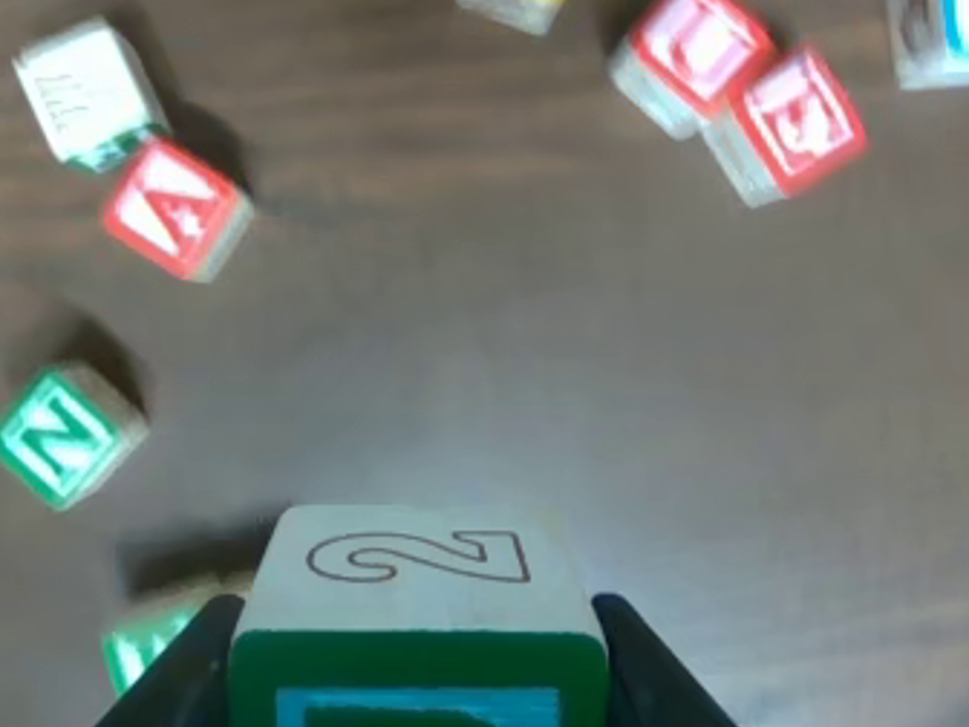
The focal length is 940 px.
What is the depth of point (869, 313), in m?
0.294
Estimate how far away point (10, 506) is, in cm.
29.6
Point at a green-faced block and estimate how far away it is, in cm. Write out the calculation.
Position in the image: (422, 662)
Opposite edges: (229, 673), (607, 673)
Size in the image = 607 − 229 = 378 px
True size ≈ 3.0 cm
Depth = focal length × true size ÷ size in the image = 940 × 3.0 ÷ 378 = 7.5 cm
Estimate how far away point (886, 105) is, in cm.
29.4
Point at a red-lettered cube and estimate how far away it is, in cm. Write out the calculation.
Position in the image: (177, 214)
Opposite edges: (148, 258), (206, 168)
Size in the image = √((206 − 148)² + (258 − 168)²) = 107 px
True size ≈ 3.0 cm
Depth = focal length × true size ÷ size in the image = 940 × 3.0 ÷ 107 = 26.4 cm
